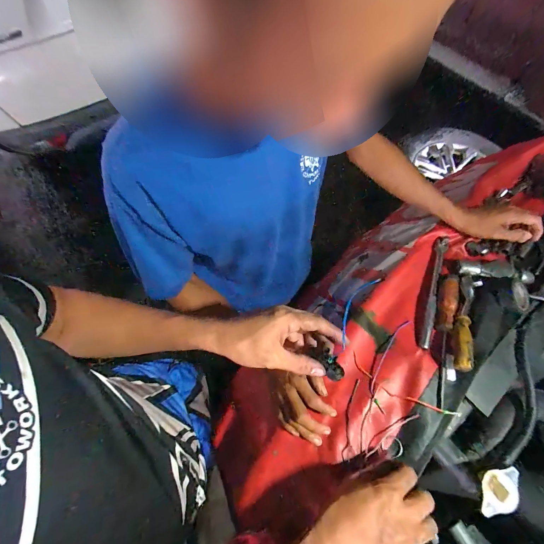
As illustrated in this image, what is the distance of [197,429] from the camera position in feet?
1.493

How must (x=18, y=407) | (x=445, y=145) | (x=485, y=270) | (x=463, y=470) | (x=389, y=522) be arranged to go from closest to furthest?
1. (x=18, y=407)
2. (x=389, y=522)
3. (x=463, y=470)
4. (x=485, y=270)
5. (x=445, y=145)

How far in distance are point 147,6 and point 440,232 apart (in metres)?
0.987

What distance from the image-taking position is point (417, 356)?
1.405 feet

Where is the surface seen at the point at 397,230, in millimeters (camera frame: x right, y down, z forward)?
(295, -98, 666)

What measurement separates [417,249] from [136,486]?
55.9cm

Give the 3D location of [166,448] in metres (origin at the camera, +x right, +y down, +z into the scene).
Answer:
(-0.120, 0.201, 0.325)

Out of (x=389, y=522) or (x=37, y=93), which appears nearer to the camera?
(x=389, y=522)

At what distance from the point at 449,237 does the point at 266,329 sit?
443 millimetres

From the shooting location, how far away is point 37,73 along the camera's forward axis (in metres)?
0.921

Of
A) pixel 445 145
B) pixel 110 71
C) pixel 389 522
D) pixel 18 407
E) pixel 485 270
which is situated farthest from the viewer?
pixel 445 145

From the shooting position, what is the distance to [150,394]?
0.378m

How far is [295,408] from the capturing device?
455mm

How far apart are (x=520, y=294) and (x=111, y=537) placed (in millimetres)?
604

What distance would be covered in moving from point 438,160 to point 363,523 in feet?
6.386

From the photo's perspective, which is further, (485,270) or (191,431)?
(485,270)

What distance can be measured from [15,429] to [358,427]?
1.283ft

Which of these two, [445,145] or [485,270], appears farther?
[445,145]

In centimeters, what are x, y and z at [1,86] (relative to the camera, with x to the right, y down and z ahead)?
(-90.3, -62.0, 93.7)

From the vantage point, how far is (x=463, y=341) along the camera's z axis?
1.370 ft

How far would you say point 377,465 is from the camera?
1.202 feet

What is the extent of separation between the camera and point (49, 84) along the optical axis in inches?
37.88

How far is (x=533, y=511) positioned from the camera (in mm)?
395
